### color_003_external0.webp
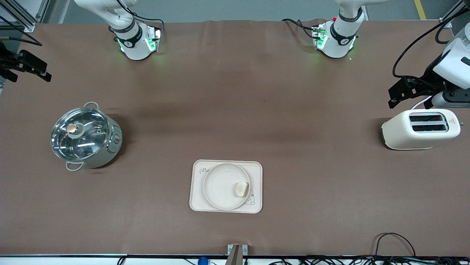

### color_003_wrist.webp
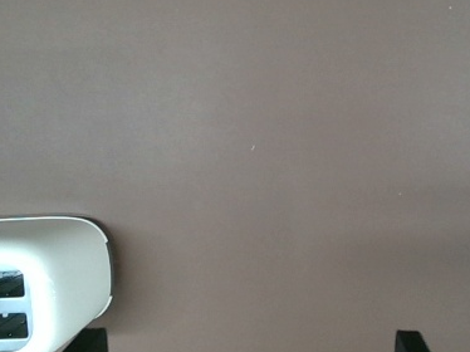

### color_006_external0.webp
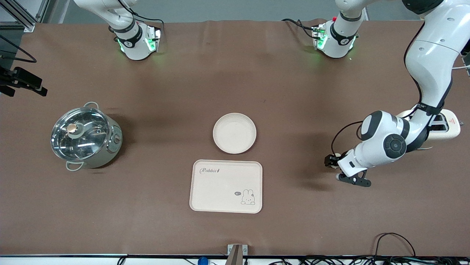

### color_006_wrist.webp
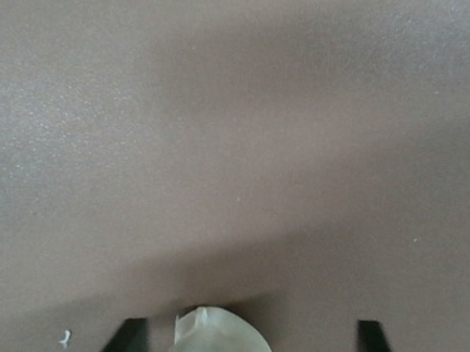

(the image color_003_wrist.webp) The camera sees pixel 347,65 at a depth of 60 centimeters.
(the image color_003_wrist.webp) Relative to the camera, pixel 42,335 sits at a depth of 50 centimeters.
